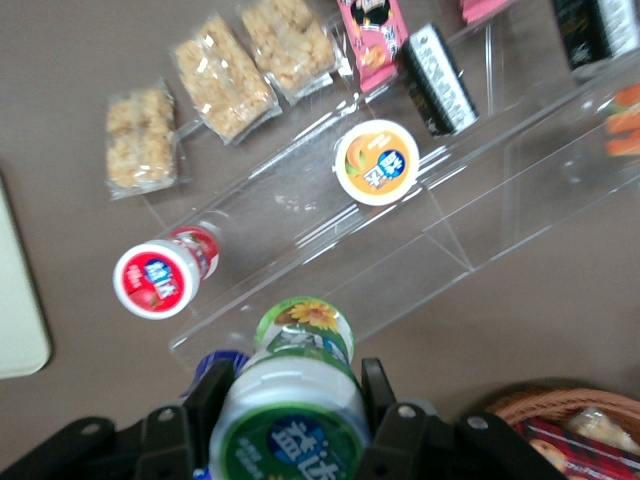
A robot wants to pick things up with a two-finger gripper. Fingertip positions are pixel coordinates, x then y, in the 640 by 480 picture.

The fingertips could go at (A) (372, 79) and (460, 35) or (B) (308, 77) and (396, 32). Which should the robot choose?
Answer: A

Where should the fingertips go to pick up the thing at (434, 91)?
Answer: [[412, 31], [463, 135]]

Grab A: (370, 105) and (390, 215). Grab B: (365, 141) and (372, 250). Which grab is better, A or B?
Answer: A

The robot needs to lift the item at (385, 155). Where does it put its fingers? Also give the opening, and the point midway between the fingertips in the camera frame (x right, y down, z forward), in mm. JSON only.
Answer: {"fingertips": [[370, 216], [375, 109]], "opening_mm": 76, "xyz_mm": [35, -56, 281]}

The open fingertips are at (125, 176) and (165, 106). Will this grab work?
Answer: No

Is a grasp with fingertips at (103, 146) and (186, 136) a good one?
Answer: Yes

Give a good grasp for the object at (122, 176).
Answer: [[106, 149], [184, 134]]

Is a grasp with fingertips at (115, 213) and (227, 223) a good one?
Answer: No

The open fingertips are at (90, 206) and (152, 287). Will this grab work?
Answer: No

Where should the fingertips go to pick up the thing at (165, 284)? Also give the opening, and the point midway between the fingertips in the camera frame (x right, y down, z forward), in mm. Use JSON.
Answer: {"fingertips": [[140, 229], [200, 309]], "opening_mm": 76, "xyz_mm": [-119, 23, 298]}

